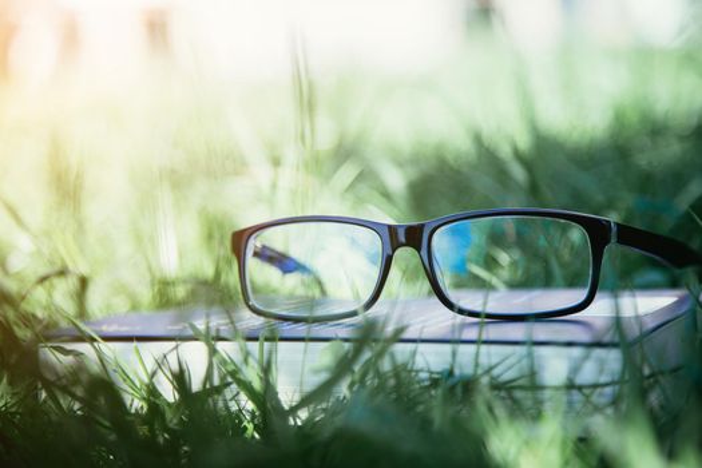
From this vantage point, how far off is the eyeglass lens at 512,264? I'd say 0.536 m.
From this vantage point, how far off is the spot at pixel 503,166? I'd say 0.591 m.
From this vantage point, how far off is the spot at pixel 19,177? I'd say 0.648 m.
